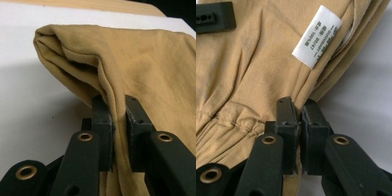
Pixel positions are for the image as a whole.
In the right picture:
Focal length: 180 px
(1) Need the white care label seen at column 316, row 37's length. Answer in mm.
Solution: approx. 28 mm
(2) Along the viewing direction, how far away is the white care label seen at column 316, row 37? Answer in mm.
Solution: approx. 90 mm
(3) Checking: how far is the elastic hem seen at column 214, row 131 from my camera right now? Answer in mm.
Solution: approx. 132 mm
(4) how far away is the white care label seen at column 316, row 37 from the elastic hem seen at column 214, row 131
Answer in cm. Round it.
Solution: approx. 10 cm
